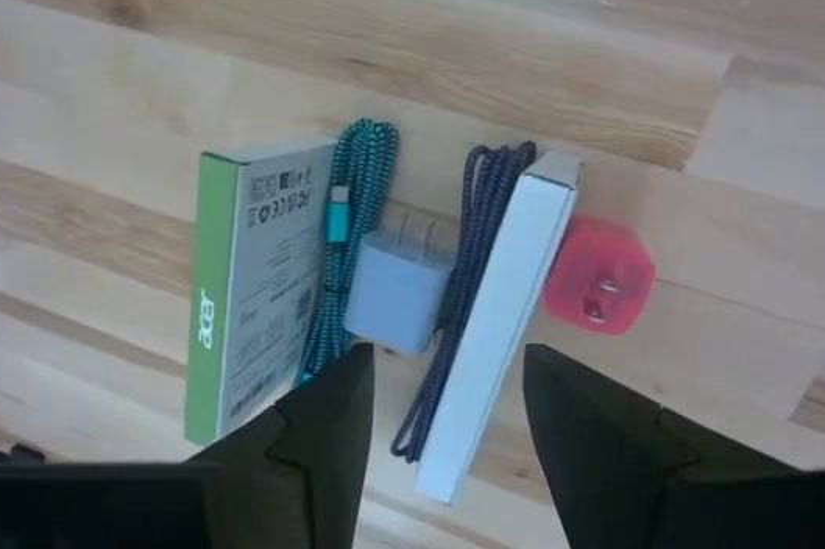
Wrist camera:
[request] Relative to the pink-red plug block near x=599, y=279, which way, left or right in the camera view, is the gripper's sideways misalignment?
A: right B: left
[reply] B: left
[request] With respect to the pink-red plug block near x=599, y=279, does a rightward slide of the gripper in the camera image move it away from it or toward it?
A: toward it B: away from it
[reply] A: toward it
